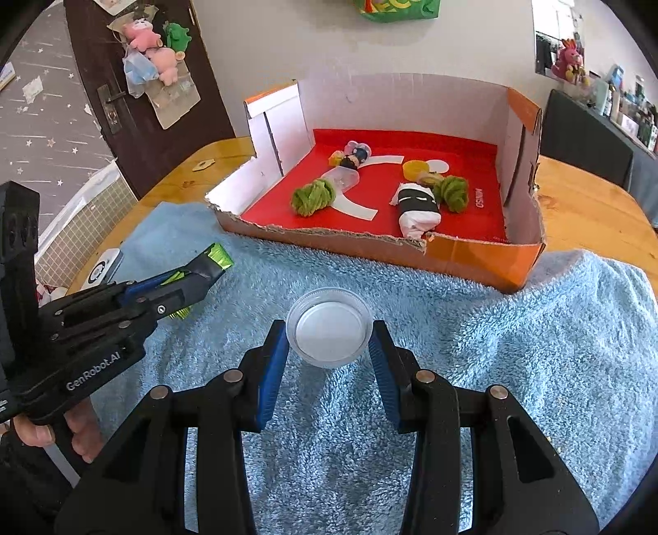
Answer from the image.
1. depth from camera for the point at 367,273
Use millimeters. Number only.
170
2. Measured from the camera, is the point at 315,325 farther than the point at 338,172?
no
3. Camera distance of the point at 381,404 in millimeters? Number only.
121
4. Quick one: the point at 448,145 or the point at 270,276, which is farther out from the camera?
point at 448,145
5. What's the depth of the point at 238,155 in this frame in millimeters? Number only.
423
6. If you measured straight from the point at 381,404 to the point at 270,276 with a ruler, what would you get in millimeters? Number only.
128
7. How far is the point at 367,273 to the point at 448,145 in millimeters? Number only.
219
